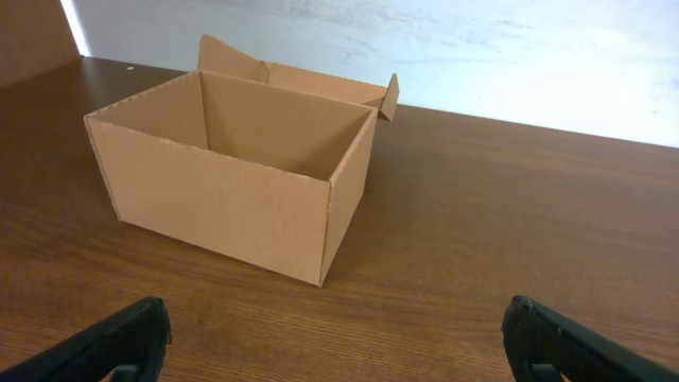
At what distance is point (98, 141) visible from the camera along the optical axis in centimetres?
25.5

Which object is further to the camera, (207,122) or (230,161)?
(207,122)

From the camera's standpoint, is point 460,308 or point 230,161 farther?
point 460,308

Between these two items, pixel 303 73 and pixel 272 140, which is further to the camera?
pixel 303 73

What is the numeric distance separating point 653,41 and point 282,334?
2.036 ft

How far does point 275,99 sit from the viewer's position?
338 mm

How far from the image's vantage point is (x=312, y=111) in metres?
0.334

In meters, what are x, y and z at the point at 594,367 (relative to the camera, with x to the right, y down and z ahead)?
(0.047, 0.033, 0.063)

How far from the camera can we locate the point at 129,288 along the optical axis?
10.15 inches

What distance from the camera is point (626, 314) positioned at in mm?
279

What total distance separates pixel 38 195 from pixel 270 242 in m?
0.248

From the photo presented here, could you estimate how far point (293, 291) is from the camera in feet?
0.882

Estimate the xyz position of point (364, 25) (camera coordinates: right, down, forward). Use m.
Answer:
(0.037, -0.255, 0.527)

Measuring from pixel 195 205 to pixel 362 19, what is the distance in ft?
1.324

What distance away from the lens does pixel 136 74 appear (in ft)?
1.912

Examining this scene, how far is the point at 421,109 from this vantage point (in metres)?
0.571

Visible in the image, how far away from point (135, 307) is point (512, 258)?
31.7 cm
